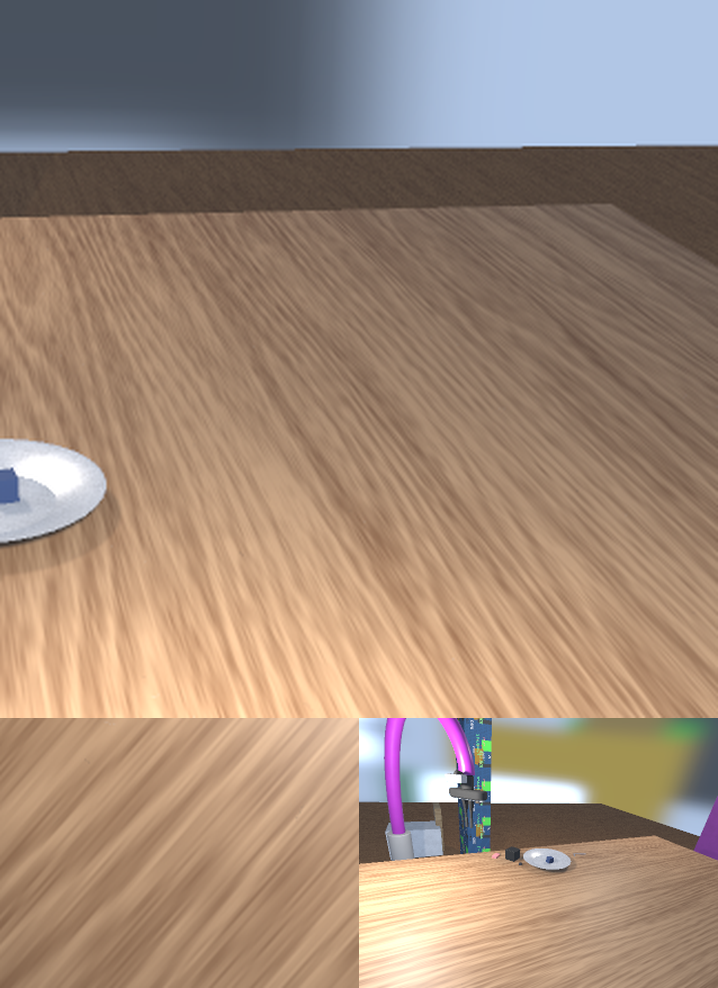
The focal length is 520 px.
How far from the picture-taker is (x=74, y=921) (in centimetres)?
31.8

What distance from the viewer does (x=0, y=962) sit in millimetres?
331

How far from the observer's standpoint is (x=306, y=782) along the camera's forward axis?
27.9 centimetres

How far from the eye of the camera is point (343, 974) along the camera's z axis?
274 millimetres
